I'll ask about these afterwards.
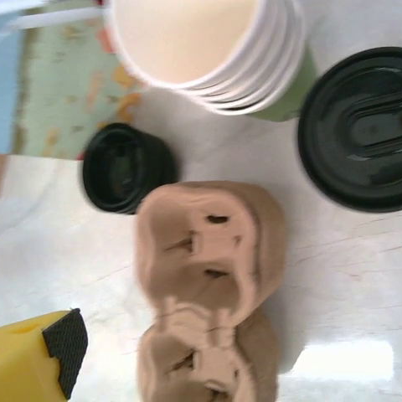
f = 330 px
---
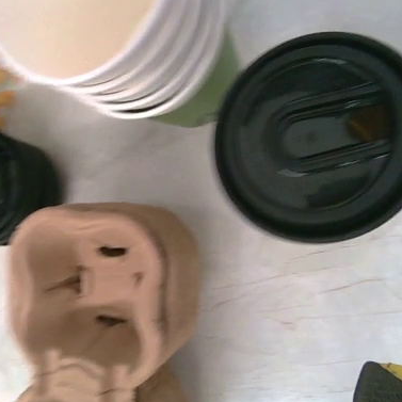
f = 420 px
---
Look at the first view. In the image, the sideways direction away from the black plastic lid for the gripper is left.
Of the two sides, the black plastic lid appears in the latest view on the right.
